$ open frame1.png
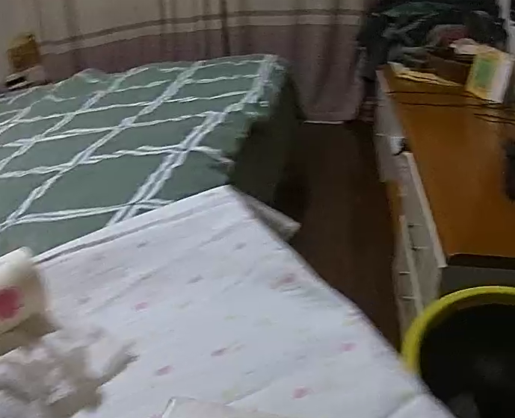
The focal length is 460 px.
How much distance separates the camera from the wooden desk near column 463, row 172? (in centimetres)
98.6 cm
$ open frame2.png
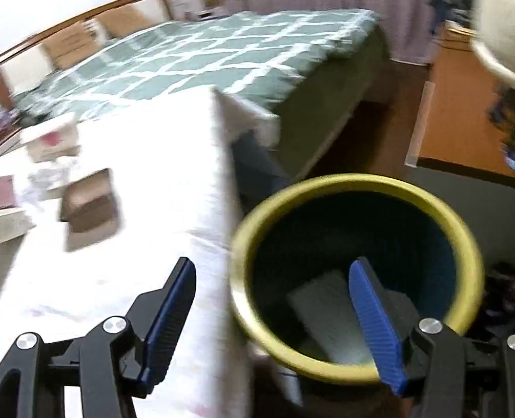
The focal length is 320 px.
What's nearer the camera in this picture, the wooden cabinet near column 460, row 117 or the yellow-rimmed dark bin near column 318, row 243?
The yellow-rimmed dark bin
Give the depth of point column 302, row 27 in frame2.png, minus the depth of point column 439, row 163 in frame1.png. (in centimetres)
49.1 cm
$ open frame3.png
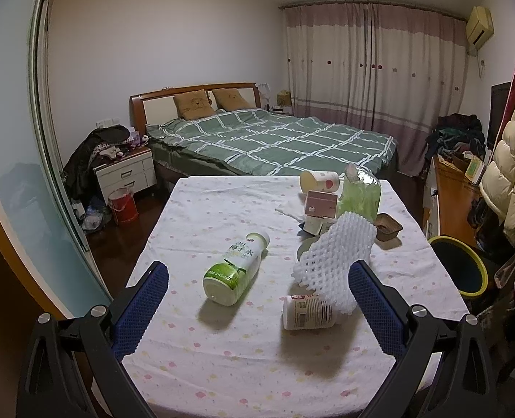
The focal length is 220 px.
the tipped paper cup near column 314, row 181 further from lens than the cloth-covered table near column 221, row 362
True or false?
True
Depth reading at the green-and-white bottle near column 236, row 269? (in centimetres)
30.1 cm
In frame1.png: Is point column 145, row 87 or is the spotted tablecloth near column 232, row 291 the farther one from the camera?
Point column 145, row 87
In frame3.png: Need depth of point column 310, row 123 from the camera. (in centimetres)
231.1 cm
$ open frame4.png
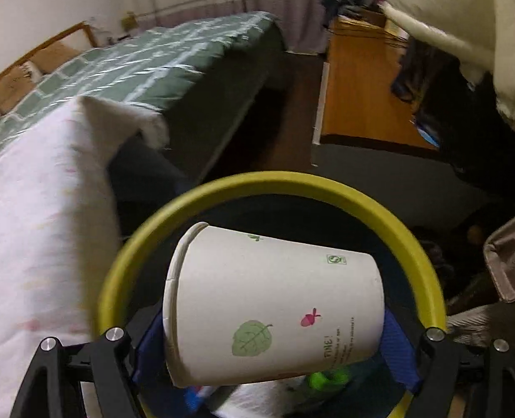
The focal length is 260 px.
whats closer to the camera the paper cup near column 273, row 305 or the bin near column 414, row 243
The paper cup
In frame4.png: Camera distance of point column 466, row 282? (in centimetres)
37.8 cm
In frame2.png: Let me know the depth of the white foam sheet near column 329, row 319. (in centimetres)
42.0 cm
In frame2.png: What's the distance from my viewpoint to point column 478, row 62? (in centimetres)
90.2 cm
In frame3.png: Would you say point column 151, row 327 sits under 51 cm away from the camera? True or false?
True
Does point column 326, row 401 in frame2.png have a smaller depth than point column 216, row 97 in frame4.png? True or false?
True
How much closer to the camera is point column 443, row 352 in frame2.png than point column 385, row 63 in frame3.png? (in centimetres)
214.5 cm
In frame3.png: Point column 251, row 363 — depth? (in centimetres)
22.8 cm
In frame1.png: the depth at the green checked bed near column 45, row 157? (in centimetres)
130.0 cm
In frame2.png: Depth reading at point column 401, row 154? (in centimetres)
155.9 cm
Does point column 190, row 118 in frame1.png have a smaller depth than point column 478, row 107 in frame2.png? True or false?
False
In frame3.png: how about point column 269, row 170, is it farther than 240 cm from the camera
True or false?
False
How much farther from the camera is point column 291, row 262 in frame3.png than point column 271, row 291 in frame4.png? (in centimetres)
28.7 cm
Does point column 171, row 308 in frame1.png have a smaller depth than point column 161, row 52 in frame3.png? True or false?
True
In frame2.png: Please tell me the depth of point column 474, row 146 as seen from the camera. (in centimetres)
54.5 cm
